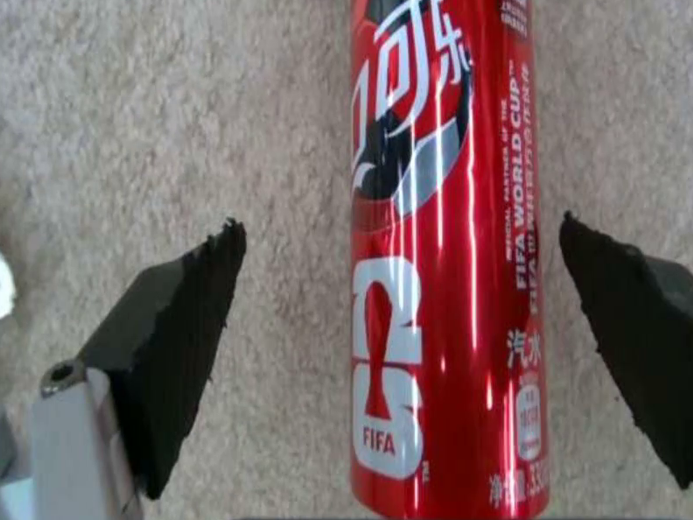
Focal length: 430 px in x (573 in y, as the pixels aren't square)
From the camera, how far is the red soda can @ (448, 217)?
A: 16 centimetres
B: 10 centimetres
B
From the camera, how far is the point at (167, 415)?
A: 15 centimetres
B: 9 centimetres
B
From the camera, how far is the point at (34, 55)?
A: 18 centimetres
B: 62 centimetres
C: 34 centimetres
A
